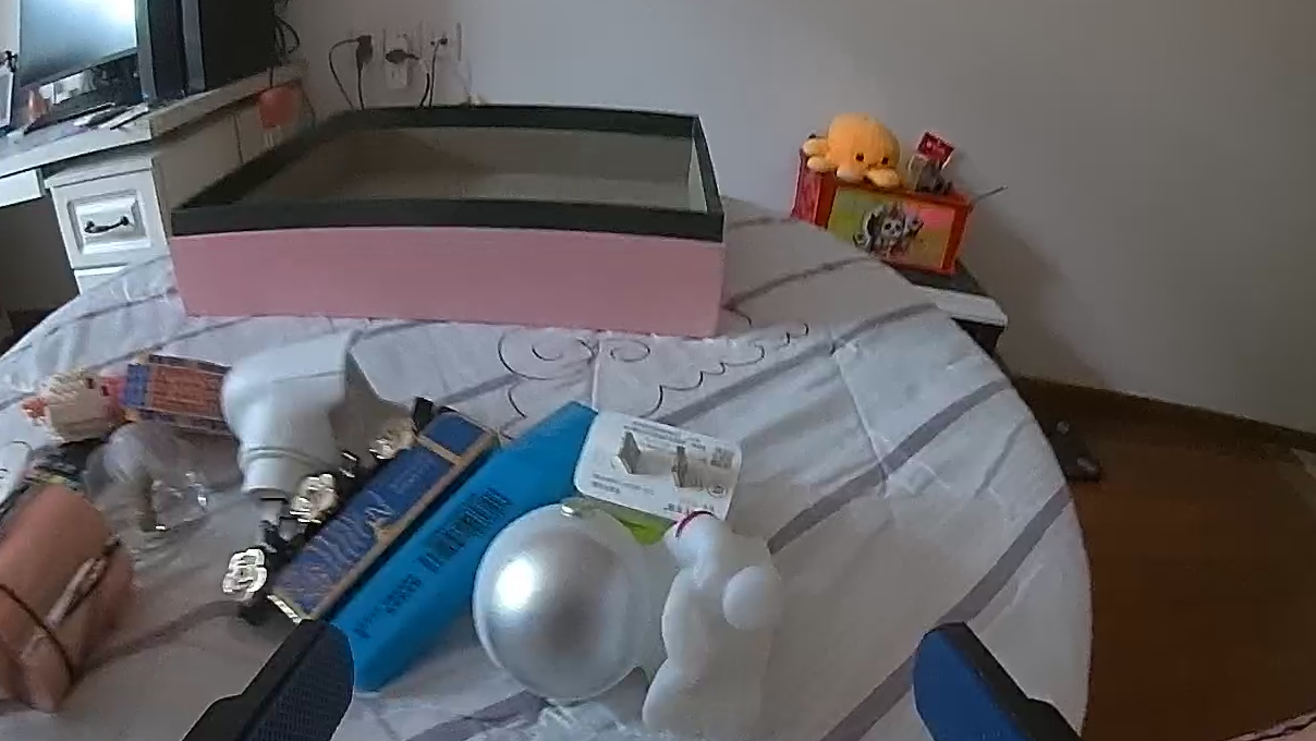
Set the gripper width for the silver ball seen at (565, 604): how wide is it?
Probably around 42 mm.
Distance of the box seen at (529, 215) from the lens?
It's roughly 267 mm from the lens.
